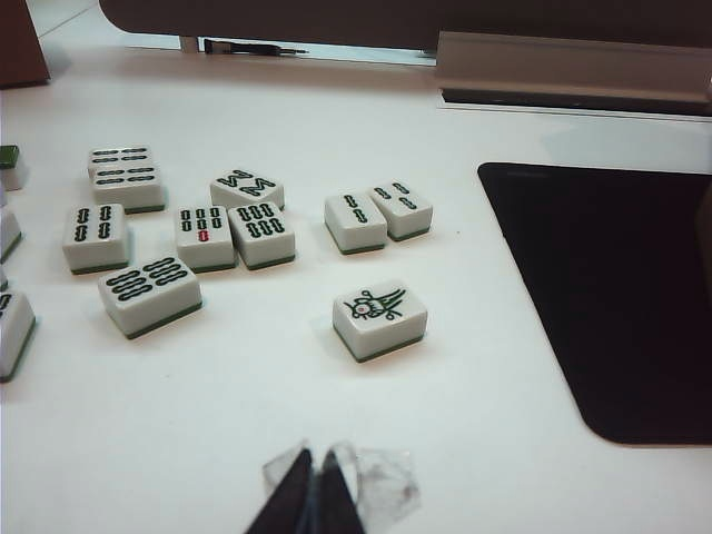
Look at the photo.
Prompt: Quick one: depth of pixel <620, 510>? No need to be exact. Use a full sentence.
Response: Along the camera's viewing axis, pixel <620, 510> is 8 inches out.

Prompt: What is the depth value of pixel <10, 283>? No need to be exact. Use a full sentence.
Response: From where the picture was taken, pixel <10, 283> is about 12 inches away.

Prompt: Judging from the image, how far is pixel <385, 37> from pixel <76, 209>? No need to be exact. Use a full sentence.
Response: The actual distance between pixel <385, 37> and pixel <76, 209> is close to 19 inches.

